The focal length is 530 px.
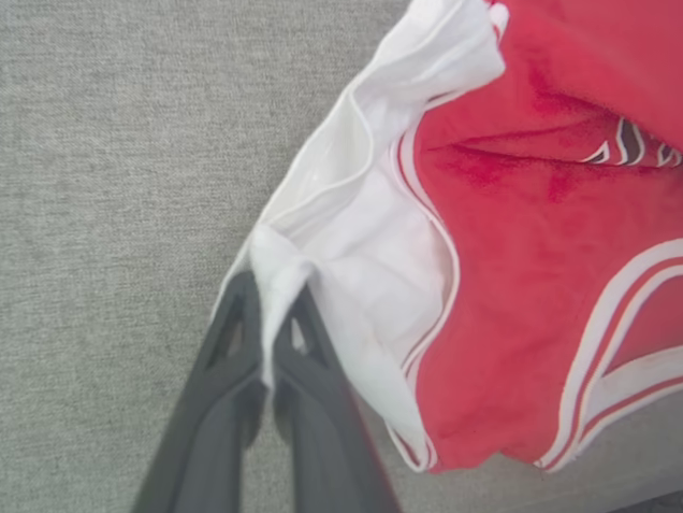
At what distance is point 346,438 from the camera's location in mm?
68

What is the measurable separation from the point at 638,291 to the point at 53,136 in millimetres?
235

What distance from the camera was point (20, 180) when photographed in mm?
161

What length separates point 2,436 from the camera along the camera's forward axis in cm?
15.2

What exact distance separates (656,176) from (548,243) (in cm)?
6.6

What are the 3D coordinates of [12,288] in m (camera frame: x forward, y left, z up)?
(0.157, 0.104, -0.010)

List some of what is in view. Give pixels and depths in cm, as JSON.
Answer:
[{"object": "striped neckline", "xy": [676, 356], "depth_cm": 24.1}]

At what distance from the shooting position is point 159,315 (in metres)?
0.171

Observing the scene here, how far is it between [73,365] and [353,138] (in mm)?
112

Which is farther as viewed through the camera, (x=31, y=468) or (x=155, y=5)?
(x=155, y=5)

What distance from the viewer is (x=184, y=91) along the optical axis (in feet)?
0.603

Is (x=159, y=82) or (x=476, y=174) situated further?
(x=476, y=174)

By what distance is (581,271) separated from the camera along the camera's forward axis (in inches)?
8.91

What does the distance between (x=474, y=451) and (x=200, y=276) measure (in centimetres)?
12.1

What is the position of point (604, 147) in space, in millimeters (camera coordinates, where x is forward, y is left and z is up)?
(227, -109, 45)

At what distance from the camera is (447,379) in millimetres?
201

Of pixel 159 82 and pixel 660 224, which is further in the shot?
pixel 660 224

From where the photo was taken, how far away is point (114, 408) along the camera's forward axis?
0.164 metres
